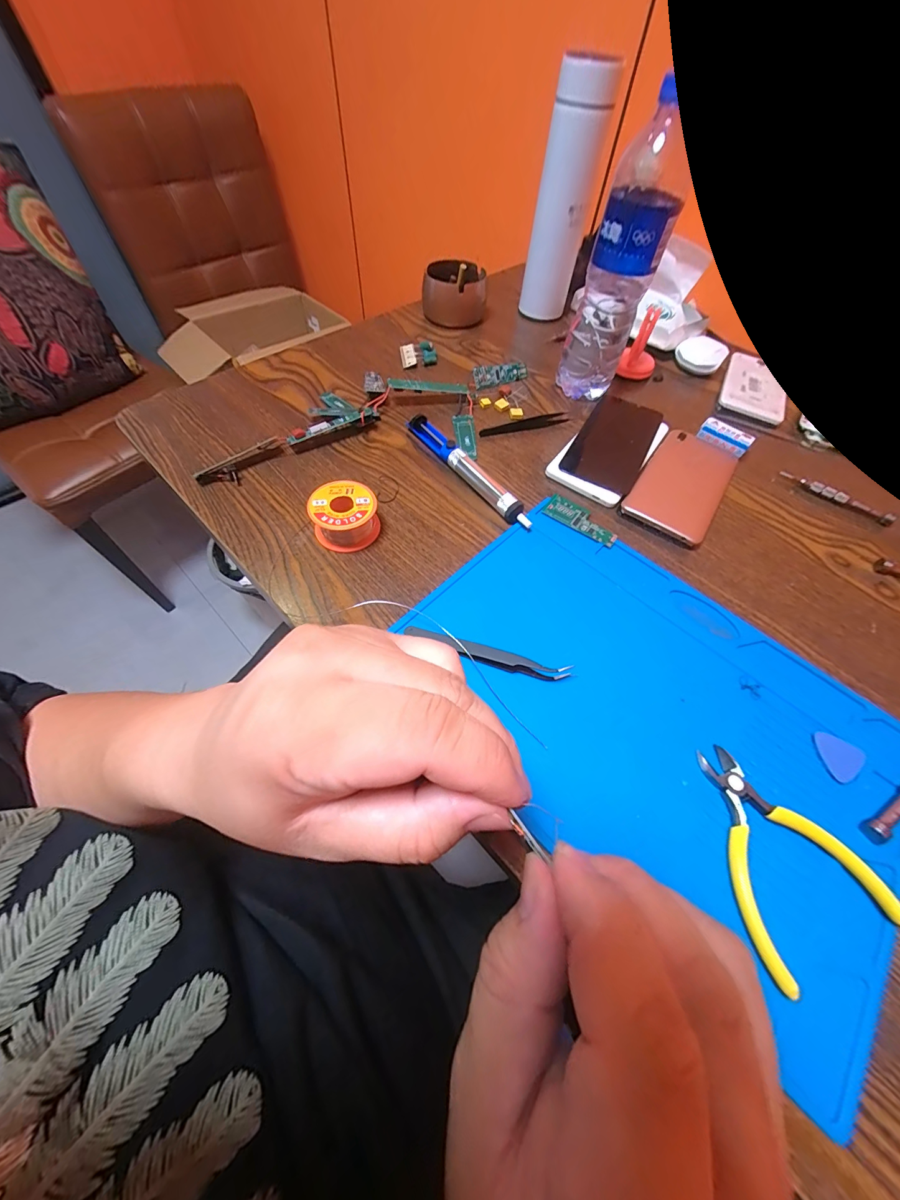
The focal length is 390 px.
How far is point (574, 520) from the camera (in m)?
0.349
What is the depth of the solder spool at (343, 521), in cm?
32.4
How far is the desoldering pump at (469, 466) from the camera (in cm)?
37.0
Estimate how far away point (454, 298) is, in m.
0.509
